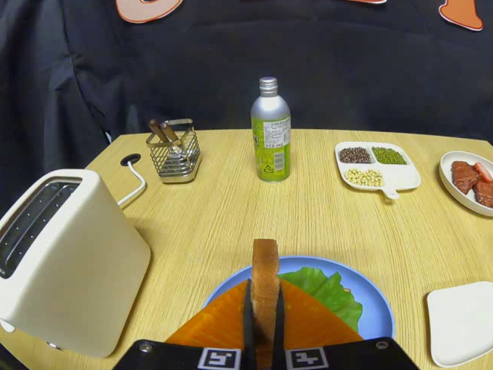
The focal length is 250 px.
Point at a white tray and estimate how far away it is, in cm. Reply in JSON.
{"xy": [401, 177], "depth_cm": 41.7}
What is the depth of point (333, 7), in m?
0.434
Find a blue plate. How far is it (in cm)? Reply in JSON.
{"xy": [377, 315], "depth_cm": 21.1}
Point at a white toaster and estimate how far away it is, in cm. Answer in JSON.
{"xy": [64, 257], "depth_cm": 15.3}
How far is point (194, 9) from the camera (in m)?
0.491
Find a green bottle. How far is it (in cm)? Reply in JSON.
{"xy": [270, 109], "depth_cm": 36.6}
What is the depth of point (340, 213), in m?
0.376
